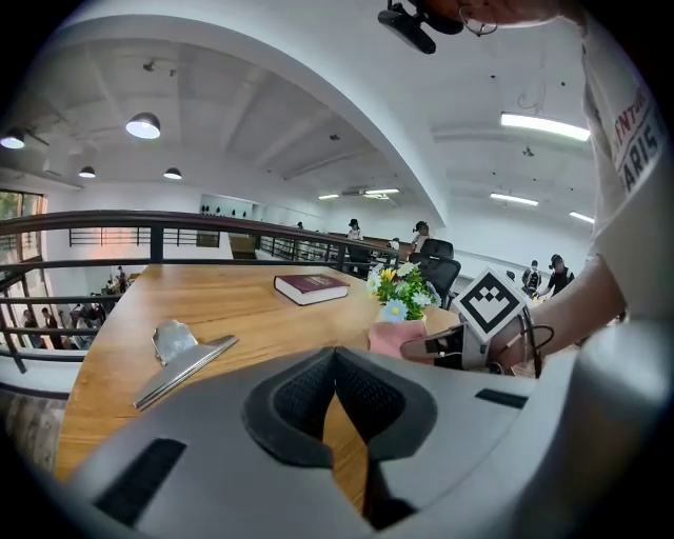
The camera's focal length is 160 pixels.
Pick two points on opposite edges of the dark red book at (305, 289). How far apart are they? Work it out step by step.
Physical size ≈ 24.1 cm
Endpoints: (279, 290), (348, 288)
Size in pixels = √((348 − 279)² + (290 − 288)²) = 69 px
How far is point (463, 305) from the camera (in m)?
0.152
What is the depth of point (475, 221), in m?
3.912
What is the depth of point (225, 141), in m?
3.560
